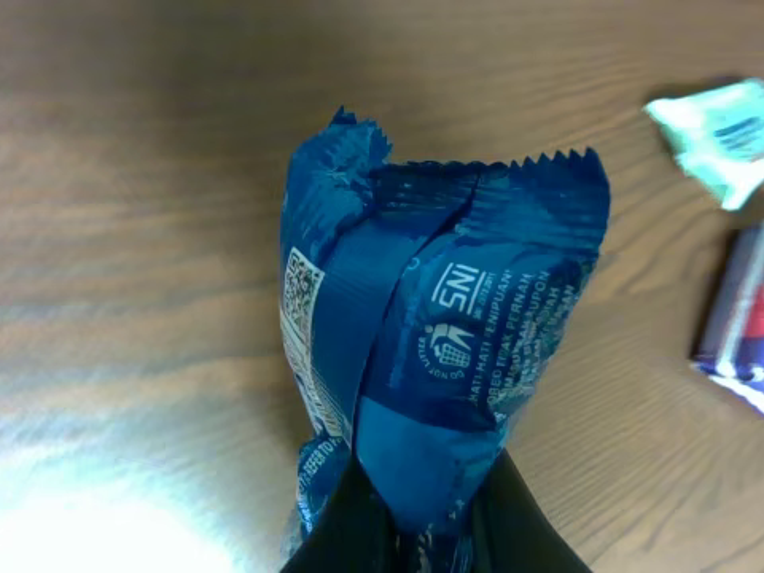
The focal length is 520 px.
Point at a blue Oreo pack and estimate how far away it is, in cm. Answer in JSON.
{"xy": [440, 257], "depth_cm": 6.7}
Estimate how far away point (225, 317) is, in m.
0.218
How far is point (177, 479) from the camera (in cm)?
21.0
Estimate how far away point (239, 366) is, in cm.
22.1
